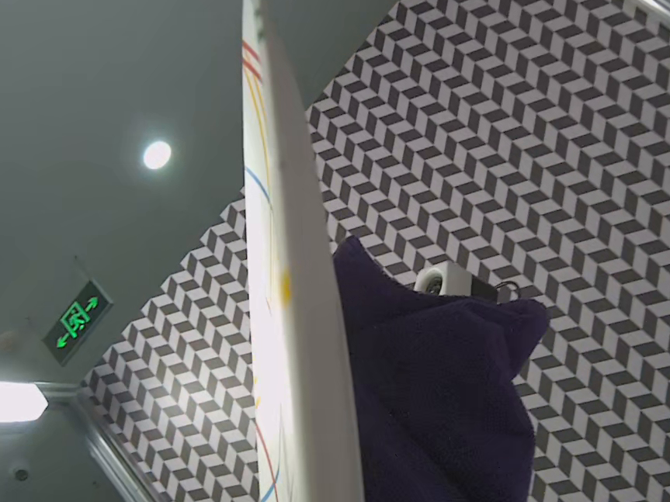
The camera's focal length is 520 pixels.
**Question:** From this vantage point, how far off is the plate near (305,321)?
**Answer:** 3.3 inches

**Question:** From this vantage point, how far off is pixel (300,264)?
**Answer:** 3.4 inches

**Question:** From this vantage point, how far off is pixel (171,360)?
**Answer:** 31.4 inches

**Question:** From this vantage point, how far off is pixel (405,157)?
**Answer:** 31.3 inches

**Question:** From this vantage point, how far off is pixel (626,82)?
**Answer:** 29.4 inches

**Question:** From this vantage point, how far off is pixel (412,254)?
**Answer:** 29.8 inches

